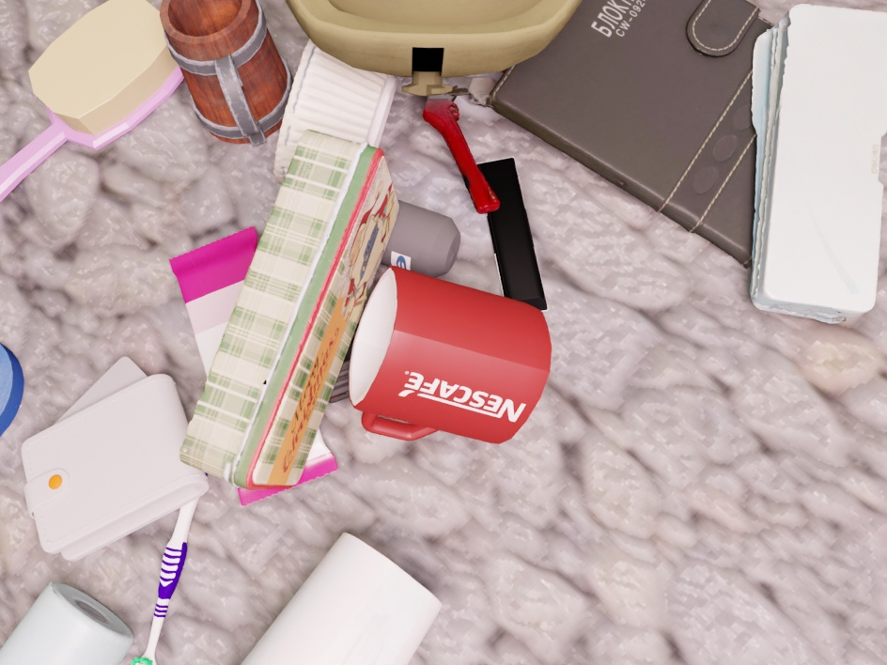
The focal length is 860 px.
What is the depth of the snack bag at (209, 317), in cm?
60.3
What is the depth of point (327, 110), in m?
0.582
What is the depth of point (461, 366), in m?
0.494
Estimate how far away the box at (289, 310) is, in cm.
51.7
